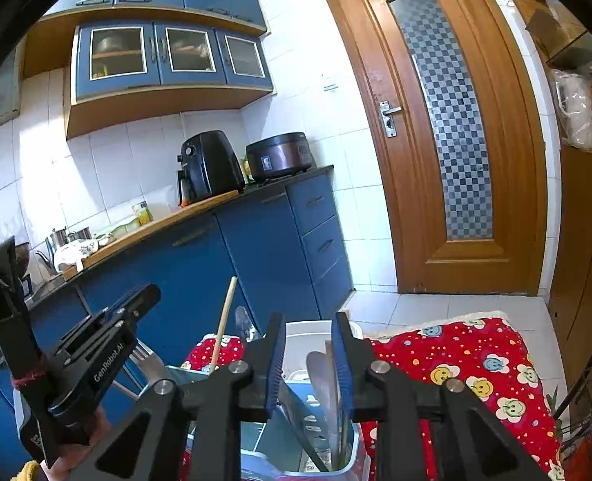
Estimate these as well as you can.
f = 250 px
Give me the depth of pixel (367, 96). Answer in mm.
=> Its depth is about 1036 mm.
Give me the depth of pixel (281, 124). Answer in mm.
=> Its depth is about 1379 mm.
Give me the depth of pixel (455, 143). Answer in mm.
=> Its depth is about 913 mm.
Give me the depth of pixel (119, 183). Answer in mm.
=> Its depth is about 898 mm.
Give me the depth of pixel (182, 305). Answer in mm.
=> Its depth is about 642 mm.
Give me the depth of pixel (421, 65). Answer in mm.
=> Its depth is about 839 mm.
